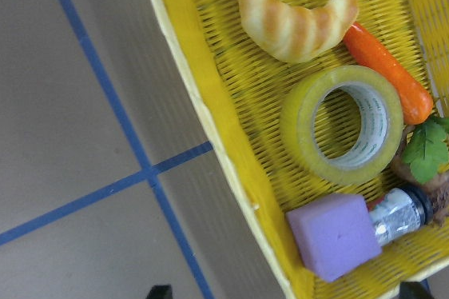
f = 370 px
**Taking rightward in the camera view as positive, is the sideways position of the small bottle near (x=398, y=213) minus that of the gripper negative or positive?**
positive

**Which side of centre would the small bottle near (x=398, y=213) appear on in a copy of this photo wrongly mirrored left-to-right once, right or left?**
left

